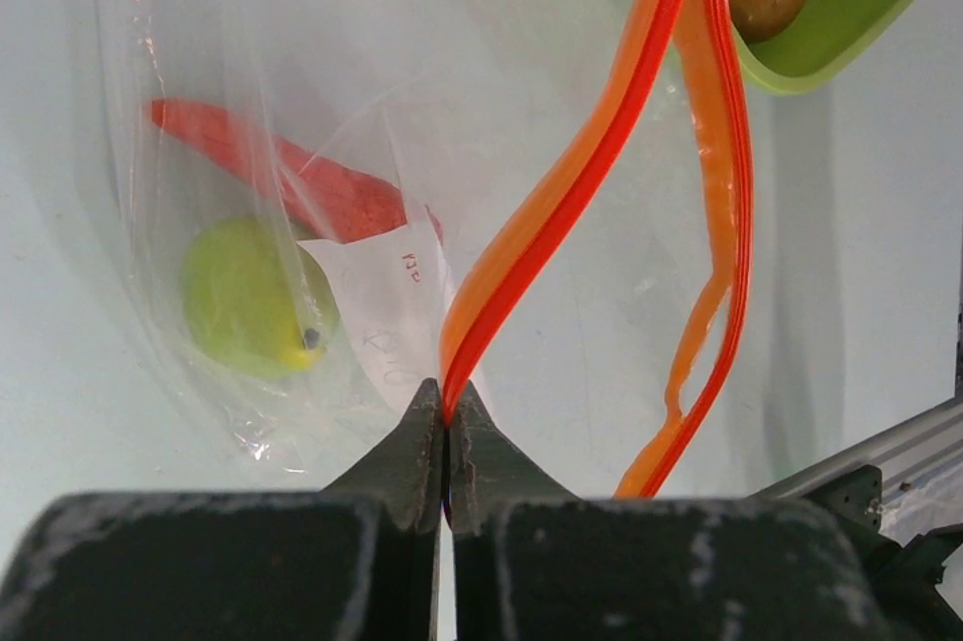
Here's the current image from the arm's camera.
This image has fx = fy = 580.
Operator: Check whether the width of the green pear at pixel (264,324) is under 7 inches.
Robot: yes
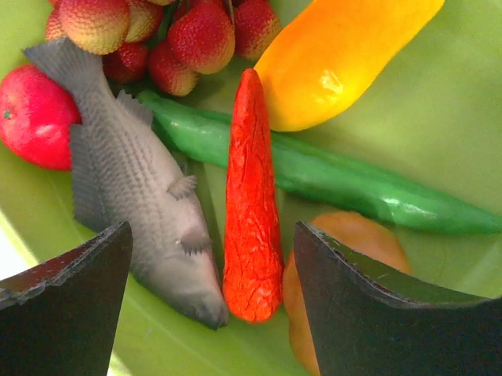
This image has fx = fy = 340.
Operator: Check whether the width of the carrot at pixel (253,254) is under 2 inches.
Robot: yes
